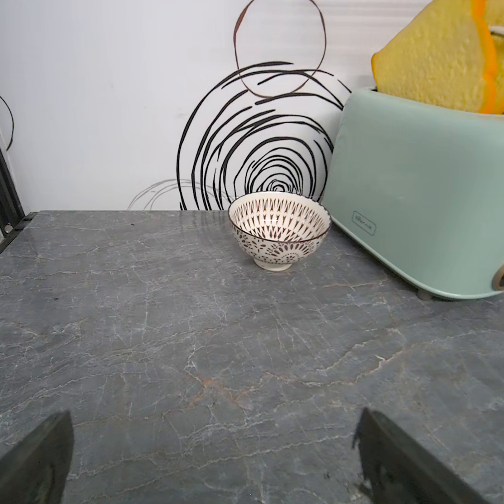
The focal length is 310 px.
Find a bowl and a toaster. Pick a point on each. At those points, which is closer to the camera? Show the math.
Bowl: pixel (282, 224), depth ≈ 39.6 cm
Toaster: pixel (450, 190), depth ≈ 27.2 cm
Comparison: 27.2 < 39.6
Answer: toaster
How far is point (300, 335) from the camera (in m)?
0.287
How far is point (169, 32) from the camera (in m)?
0.397
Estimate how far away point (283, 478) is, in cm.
19.7
